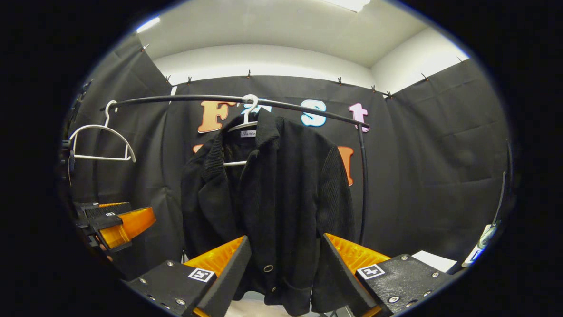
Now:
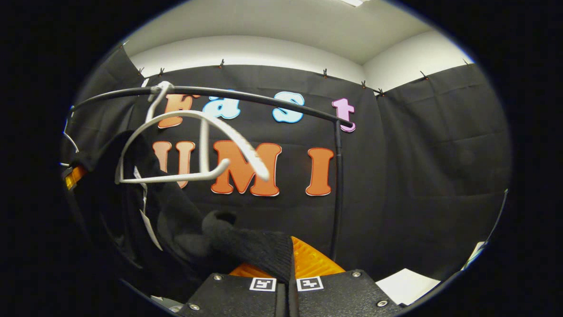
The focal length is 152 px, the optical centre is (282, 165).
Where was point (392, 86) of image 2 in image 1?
[398, 88]
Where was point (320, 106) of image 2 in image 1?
[339, 111]
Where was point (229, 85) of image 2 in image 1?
[260, 95]
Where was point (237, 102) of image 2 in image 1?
[270, 108]
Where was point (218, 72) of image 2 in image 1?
[247, 82]
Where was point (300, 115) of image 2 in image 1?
[324, 119]
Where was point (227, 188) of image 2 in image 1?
hidden
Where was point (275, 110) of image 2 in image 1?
[302, 116]
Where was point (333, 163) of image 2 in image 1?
[357, 159]
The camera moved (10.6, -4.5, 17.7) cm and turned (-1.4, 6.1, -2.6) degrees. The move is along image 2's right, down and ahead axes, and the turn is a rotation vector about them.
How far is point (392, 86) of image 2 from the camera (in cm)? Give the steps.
Same point in image 1: (398, 88)
Lens distortion: too large to triangulate
Depth by eye ≈ 123.0 cm
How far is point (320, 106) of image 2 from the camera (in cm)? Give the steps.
Same point in image 1: (339, 111)
Lens distortion: too large to triangulate
Depth by eye ≈ 92.0 cm
